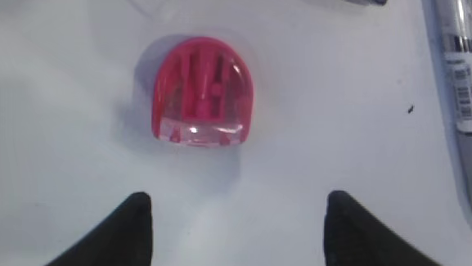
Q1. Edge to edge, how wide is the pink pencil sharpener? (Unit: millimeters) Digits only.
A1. 35

